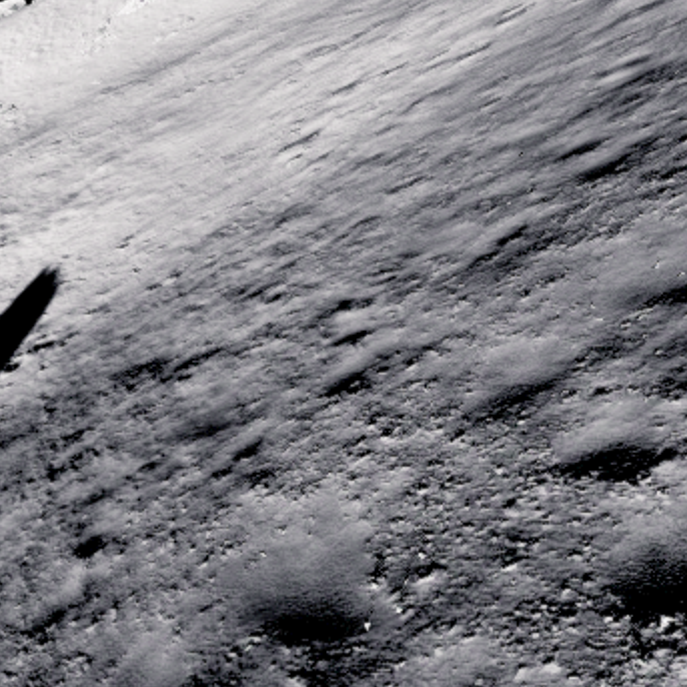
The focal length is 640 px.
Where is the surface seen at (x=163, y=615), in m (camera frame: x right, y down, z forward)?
(-1.67, 2.45, 5.90)

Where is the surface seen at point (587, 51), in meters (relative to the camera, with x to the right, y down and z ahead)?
(4.45, -5.48, 12.28)

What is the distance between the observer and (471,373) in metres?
6.45

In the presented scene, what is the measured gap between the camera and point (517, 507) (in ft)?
16.1

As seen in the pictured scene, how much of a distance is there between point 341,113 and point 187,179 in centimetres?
753

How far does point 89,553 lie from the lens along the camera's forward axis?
7.61m

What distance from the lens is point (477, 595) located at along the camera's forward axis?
4.48 meters

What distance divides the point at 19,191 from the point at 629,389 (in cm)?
3620

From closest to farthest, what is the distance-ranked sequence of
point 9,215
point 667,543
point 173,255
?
point 667,543 < point 173,255 < point 9,215

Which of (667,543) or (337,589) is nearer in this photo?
(667,543)

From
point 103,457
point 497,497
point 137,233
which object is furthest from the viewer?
point 137,233

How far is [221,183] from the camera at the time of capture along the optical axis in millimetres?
21444

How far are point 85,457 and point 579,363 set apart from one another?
7.93 m

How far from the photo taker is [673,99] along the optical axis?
8.96m

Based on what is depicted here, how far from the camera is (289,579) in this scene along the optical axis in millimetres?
5473

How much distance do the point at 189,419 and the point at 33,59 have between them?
60.9m

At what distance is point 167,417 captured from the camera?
9848 mm

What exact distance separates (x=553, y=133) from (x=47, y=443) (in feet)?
34.5

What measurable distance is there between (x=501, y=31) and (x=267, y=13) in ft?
107

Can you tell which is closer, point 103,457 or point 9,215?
point 103,457

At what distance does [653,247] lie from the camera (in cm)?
654

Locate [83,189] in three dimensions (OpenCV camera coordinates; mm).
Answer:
(-12916, -7680, 29625)
